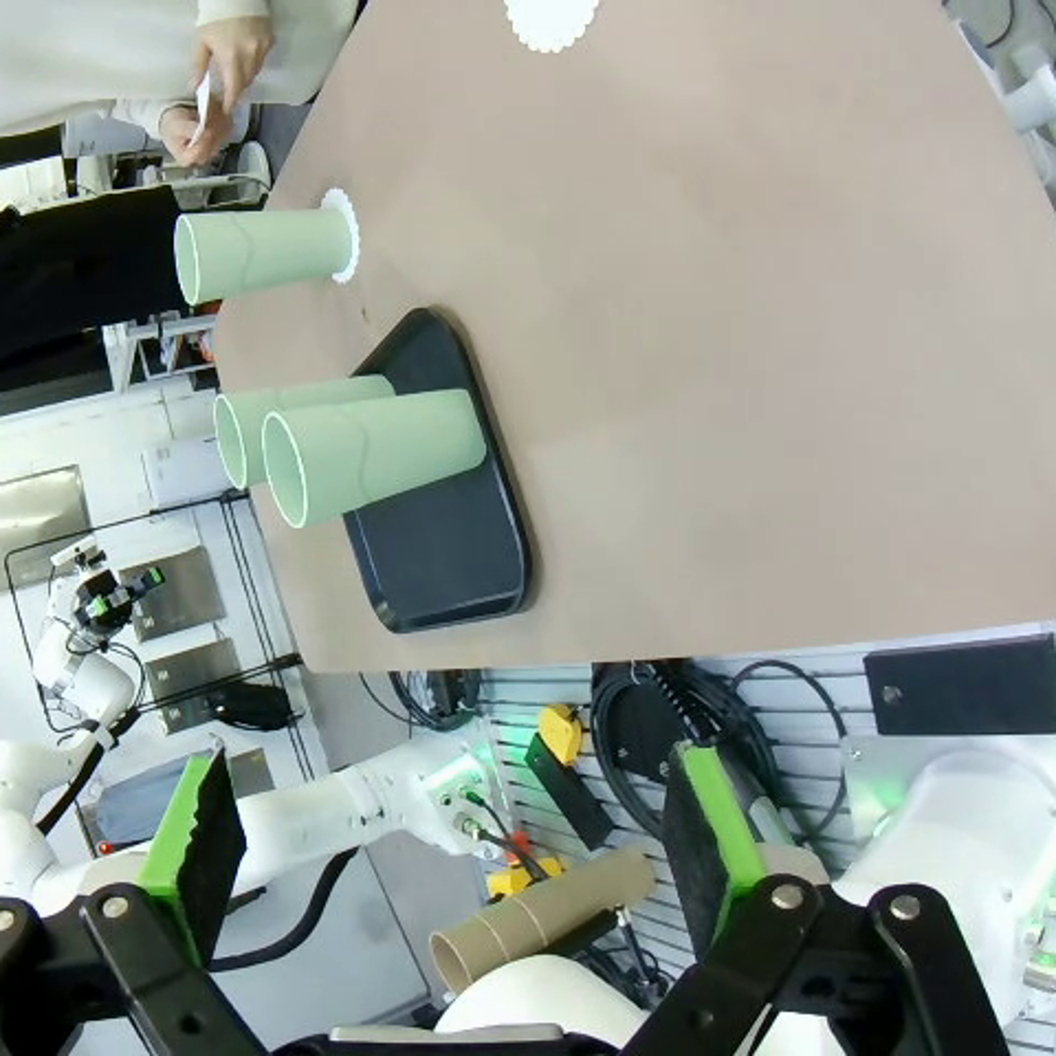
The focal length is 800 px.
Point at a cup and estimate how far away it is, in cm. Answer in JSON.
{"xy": [335, 456], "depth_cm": 54.6}
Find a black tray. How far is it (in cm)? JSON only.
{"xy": [438, 548], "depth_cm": 73.7}
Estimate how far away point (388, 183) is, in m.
0.64
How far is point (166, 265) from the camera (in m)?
2.33
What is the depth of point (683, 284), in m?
0.41
